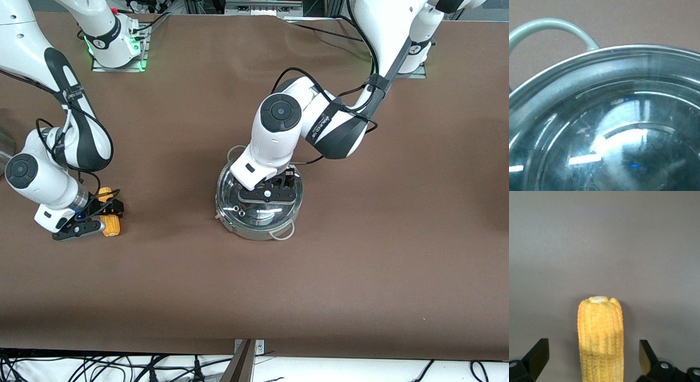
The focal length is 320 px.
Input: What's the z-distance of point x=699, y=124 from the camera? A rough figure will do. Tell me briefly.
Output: The camera is separated from point x=699, y=124 by 0.22 m.
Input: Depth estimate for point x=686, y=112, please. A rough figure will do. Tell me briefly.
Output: The estimated depth of point x=686, y=112 from the camera is 0.22 m.
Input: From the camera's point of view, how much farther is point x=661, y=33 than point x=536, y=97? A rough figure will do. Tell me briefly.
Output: The camera's distance to point x=661, y=33 is greater than its distance to point x=536, y=97 by 0.12 m.
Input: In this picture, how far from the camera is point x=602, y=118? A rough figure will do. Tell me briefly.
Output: The z-distance from the camera to point x=602, y=118 is 0.23 m.
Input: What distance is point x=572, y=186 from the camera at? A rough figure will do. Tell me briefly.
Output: The depth of point x=572, y=186 is 0.24 m.
